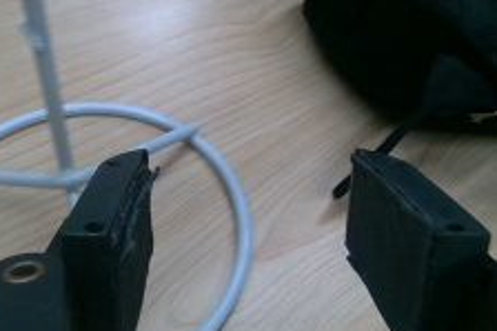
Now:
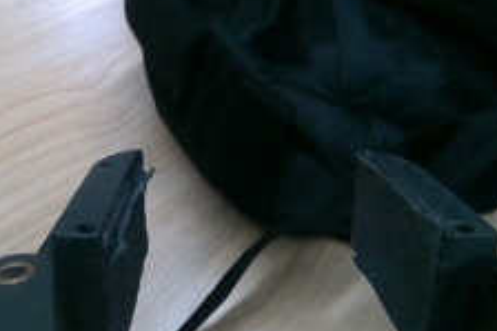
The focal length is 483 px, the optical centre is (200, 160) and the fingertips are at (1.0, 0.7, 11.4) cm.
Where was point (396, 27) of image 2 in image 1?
out of view
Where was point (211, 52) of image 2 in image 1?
out of view
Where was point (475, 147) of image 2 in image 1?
out of view
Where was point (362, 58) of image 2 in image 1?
[482, 13]
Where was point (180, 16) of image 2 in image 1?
out of view
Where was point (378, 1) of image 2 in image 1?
out of view
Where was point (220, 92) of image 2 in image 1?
[389, 8]
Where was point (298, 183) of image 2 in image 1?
[441, 83]
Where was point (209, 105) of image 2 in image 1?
[377, 20]
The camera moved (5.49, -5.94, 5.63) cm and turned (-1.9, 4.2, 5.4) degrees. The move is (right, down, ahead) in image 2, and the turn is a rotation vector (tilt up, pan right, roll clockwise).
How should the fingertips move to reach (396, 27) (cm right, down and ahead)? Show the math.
In image 1: out of view, so can't triangulate
Estimated depth ~ 24.2 cm
Right of the camera = (x - centre x) * depth / focal length = (396 - 200) * 24.2 / 483 = 9.8 cm
Down from the camera = (y - centre y) * depth / focal length = (27 - 160) * 24.2 / 483 = -6.7 cm
Offset = (right, down, depth) - fingertips = (9.8, -6.7, 24.2) - (1.0, 0.7, 11.4) = (8.8, -7.4, 12.8) cm
Between the fingers? no
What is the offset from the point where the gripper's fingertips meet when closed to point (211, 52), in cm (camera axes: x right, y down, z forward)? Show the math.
In image 1: out of view, so can't triangulate
Estimated depth ~ 16.1 cm
Right of the camera = (x - centre x) * depth / focal length = (211 - 200) * 16.1 / 483 = 0.4 cm
Down from the camera = (y - centre y) * depth / focal length = (52 - 160) * 16.1 / 483 = -3.6 cm
Offset = (right, down, depth) - fingertips = (0.4, -3.6, 16.1) - (1.0, 0.7, 11.4) = (-0.6, -4.3, 4.7) cm
Between the fingers? no
